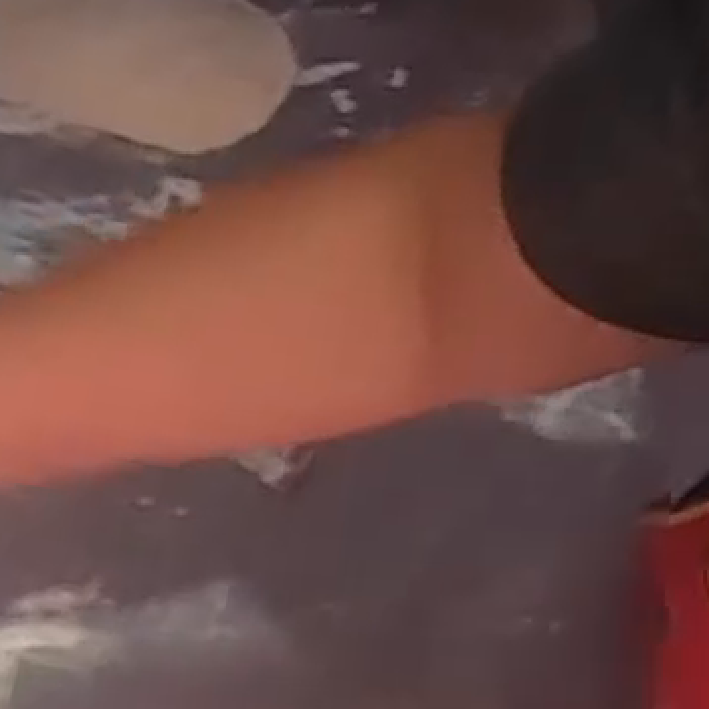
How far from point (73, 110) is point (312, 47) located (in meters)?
0.14

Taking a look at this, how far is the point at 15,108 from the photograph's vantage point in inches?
29.55

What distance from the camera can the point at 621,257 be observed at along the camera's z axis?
1.066 ft

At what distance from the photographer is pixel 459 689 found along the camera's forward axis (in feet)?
2.03

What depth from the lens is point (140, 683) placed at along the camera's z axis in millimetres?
609

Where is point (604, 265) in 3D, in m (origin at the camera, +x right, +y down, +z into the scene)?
(0.062, -0.022, 0.331)

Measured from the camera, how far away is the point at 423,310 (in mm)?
401

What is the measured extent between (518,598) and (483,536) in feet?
0.11

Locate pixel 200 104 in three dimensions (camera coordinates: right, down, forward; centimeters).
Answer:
(-8.8, -14.3, 75.1)

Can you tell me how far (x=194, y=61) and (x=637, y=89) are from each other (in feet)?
1.56

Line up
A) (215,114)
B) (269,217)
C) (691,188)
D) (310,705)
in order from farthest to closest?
(215,114) > (310,705) > (269,217) > (691,188)

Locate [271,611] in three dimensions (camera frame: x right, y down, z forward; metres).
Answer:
(-0.039, 0.118, 0.636)

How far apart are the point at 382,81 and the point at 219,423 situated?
1.339 ft

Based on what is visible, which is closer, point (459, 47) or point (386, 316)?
point (386, 316)

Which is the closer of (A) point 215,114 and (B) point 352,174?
(B) point 352,174

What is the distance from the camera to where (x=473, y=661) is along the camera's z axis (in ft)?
2.06

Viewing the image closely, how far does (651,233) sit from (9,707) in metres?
0.41

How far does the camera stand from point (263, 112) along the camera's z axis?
0.76 m

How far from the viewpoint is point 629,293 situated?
0.34m

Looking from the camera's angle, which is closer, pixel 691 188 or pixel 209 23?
pixel 691 188

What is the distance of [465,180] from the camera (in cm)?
39.7

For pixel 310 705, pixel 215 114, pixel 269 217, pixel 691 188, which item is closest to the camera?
pixel 691 188

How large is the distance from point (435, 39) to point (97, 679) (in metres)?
0.40
